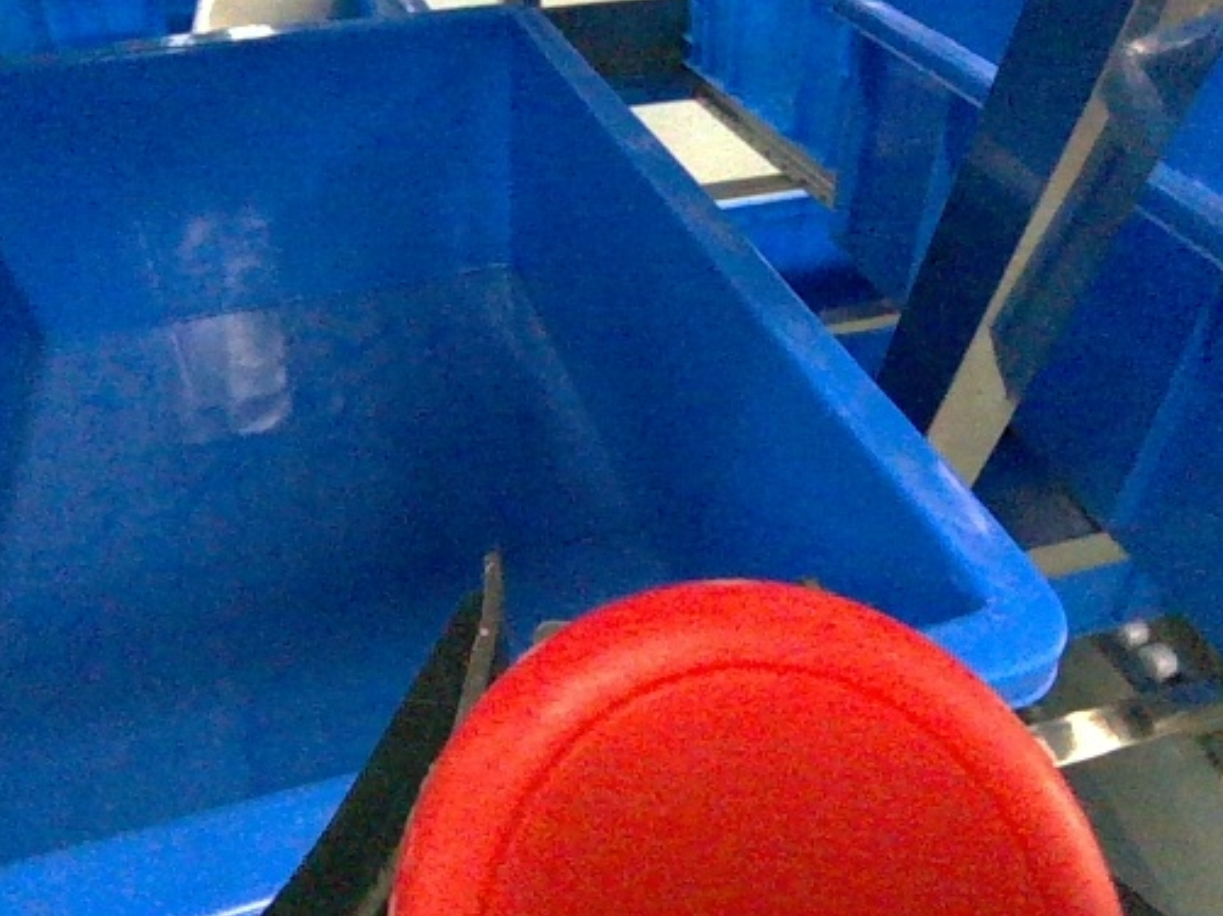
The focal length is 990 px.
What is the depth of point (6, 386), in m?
0.54
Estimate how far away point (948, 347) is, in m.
0.35
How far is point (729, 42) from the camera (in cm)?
95.3
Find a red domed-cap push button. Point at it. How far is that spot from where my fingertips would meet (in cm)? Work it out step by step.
Where the fingertips would meet: at (641, 629), depth ≈ 10.0 cm
Red domed-cap push button: at (756, 783), depth ≈ 5.8 cm
Forward = object depth - fingertip depth = 5.8 - 10.0 = -4.2 cm
Right of the fingertips ≈ 0.3 cm
Down from the fingertips ≈ 0.0 cm
Distance = √(forward² + right² + down²) = √((-4.2)² + 0.3² + 0.0²) = 4.2 cm
